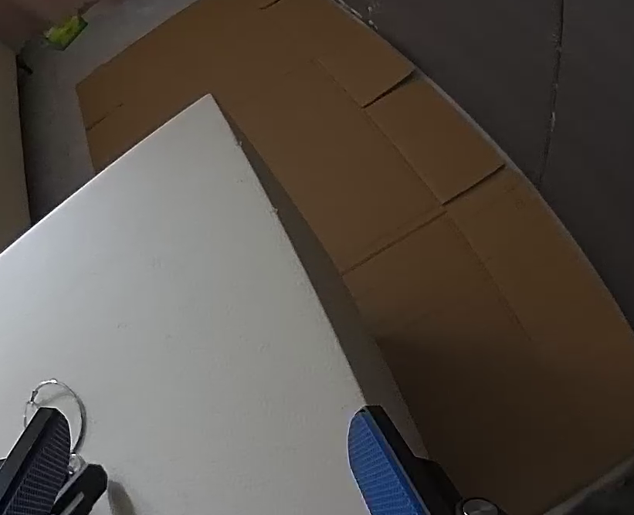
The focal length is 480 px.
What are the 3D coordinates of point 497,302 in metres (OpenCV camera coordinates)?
(0.253, 0.057, 0.625)

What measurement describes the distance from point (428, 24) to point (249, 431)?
2.243 ft

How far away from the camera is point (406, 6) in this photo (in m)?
0.699

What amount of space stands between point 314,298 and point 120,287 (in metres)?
0.121

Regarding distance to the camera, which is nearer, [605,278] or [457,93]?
[605,278]

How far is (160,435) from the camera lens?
216mm

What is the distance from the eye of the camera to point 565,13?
14.94 inches

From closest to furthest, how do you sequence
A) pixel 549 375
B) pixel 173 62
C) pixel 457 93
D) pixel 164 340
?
pixel 164 340 → pixel 549 375 → pixel 457 93 → pixel 173 62

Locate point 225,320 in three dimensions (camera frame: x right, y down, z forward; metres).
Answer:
(-0.045, 0.031, 0.231)

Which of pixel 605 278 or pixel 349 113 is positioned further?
pixel 349 113

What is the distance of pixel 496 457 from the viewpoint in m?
0.542

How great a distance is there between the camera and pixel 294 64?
93.0 centimetres

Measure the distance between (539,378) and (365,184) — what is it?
39.7 cm

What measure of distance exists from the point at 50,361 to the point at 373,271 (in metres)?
0.507

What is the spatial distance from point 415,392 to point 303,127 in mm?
501

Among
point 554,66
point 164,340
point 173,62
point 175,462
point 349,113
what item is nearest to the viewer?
point 175,462

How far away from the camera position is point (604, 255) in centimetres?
56.0

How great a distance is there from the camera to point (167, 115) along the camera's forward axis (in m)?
0.994

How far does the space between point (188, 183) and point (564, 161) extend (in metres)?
0.494

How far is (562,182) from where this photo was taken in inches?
23.01

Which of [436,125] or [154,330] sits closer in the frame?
[154,330]

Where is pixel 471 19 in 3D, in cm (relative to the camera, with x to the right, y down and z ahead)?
(22.0, -31.1, 55.5)

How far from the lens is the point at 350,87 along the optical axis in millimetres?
860
